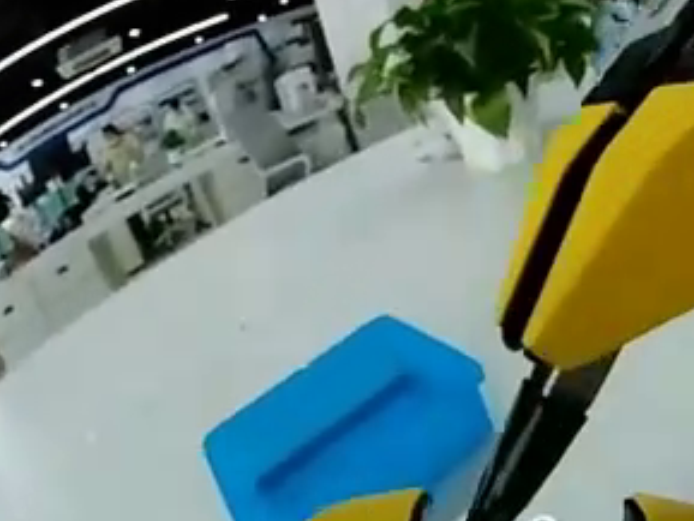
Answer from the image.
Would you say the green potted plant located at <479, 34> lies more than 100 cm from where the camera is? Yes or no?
No.
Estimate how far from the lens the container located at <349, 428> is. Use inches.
It's roughly 14.1 in from the lens.
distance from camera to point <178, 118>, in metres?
The depth is 5.052 m.
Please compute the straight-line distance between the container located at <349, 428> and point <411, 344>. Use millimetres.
I'd say 78 mm.
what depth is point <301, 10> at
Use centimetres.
Close to 516.7 cm.
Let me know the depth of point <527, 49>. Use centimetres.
Looks like 60.3 cm.
